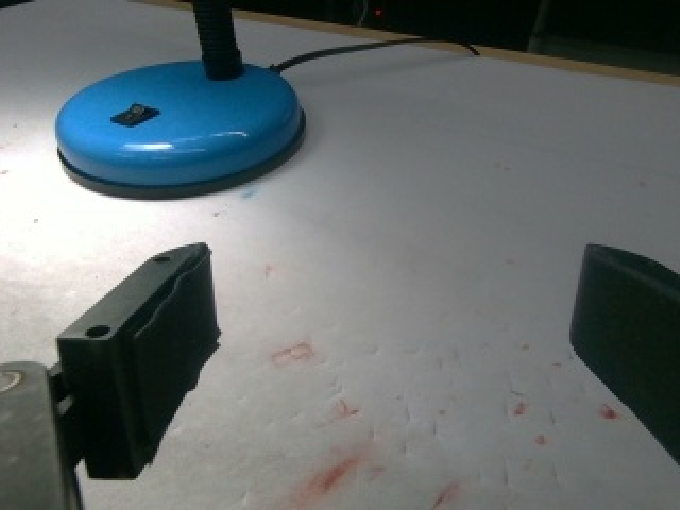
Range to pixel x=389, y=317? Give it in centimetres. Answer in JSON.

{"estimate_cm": 17.3}

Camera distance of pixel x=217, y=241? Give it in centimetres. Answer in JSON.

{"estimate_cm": 21.0}

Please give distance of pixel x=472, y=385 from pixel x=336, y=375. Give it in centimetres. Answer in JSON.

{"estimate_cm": 4.5}

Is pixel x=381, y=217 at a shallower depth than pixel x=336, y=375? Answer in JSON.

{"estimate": false}

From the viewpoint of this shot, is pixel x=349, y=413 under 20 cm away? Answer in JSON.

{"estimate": true}

